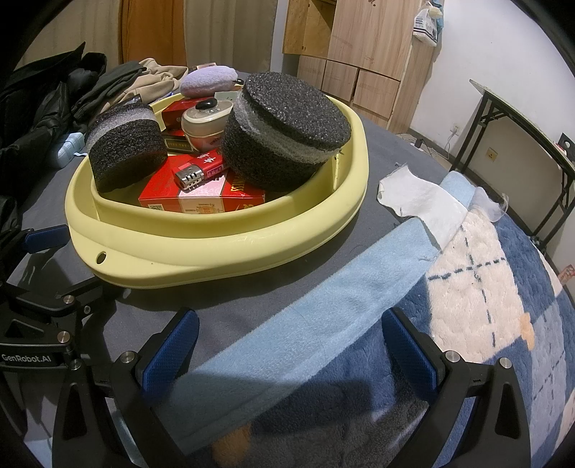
Operator: how far away is the point at (102, 271) from the camera in this shot
Round it.
Robot: 8 centimeters.
Operator: Estimate the distance between the camera and the point at (342, 385). Round it.
Robot: About 9 centimeters from the camera.
Operator: By what amount is the point at (219, 76) deeper than the point at (156, 313)? Round it.
Robot: Roughly 8 centimeters farther from the camera.
